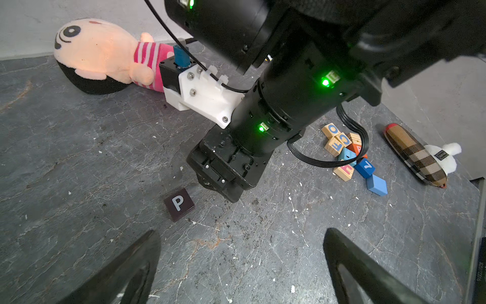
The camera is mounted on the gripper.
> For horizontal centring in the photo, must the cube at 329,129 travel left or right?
left
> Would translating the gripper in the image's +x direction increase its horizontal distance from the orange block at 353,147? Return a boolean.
False
